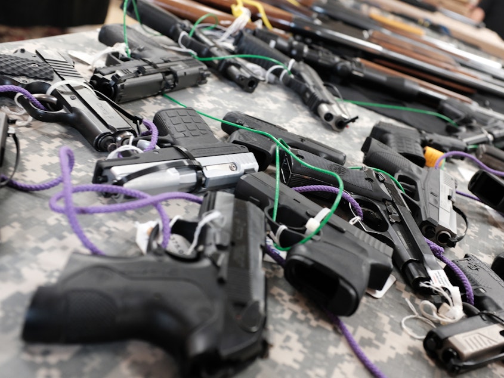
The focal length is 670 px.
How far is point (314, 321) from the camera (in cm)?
55.2
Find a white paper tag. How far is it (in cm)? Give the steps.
Location: (382, 289)
Edge pixels: (371, 296), (395, 279)
Size in the image = sqrt((395 - 371)**2 + (296 - 279)**2) = 29 px
Actual size ~ 2.6 cm
Depth = focal length * actual size / size in the image = 670 * 2.6 / 29 = 60.1 cm
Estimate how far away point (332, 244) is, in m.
0.568
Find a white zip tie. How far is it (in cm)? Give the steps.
Location: (69, 83)
Edge pixels: (47, 88), (90, 85)
Size in the image = sqrt((90 - 47)**2 + (88 - 85)**2) = 43 px
Actual size ~ 4.3 cm
Depth = focal length * actual size / size in the image = 670 * 4.3 / 43 = 67.0 cm
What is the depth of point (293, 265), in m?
0.552
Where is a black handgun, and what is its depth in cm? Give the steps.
Location: (374, 211)
Edge pixels: (294, 149), (441, 270)
Size in the image = sqrt((441 - 294)**2 + (270 - 149)**2) = 190 px
Actual size ~ 19.1 cm
Depth = focal length * actual size / size in the image = 670 * 19.1 / 190 = 67.4 cm
